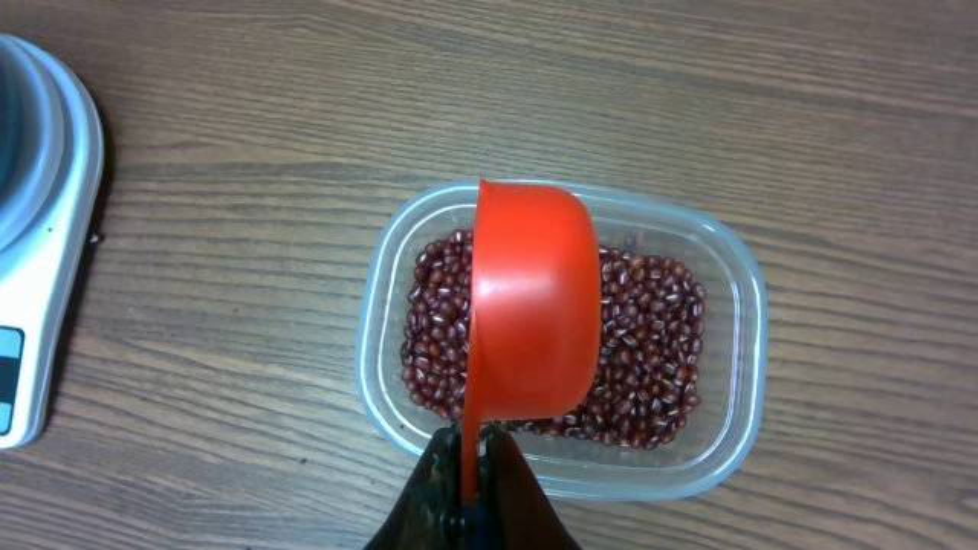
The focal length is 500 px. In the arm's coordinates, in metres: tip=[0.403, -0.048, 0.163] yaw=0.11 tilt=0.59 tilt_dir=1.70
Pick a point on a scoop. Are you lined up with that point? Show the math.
Scoop: at (535, 326)
Where the gripper would land: (490, 389)
Offset right in the picture ≈ 0.011 m
Offset up in the picture ≈ 0.025 m
Picture right, in the arm's axes = (cos(yaw), sin(yaw)) = (cos(0.11), sin(0.11)) = (0.994, 0.110)
Picture up, in the arm's axes = (-sin(yaw), cos(yaw)) = (-0.110, 0.994)
Move = offset right × picture right + offset up × picture up = 0.011 × (0.994, 0.110) + 0.025 × (-0.110, 0.994) = (0.008, 0.026) m
Target = tip + move = (0.403, -0.048) + (0.008, 0.026) = (0.411, -0.022) m
Length of the move = √(0.008² + 0.026²) = 0.027 m
Lined up (within 0.02 m)? 0.027 ≥ 0.02, so no
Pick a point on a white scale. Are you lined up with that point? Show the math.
White scale: at (52, 150)
Where the gripper would land: (490, 389)
Offset right in the picture ≈ -0.228 m
Offset up in the picture ≈ 0.122 m
Picture right, in the arm's axes = (cos(yaw), sin(yaw)) = (cos(0.11), sin(0.11)) = (0.994, 0.110)
Picture up, in the arm's axes = (-sin(yaw), cos(yaw)) = (-0.110, 0.994)
Move = offset right × picture right + offset up × picture up = -0.228 × (0.994, 0.110) + 0.122 × (-0.110, 0.994) = (-0.240, 0.096) m
Target = tip + move = (0.403, -0.048) + (-0.240, 0.096) = (0.163, 0.048) m
Length of the move = √((-0.240)² + 0.096²) = 0.258 m
Lined up (within 0.02 m)? 0.258 ≥ 0.02, so no
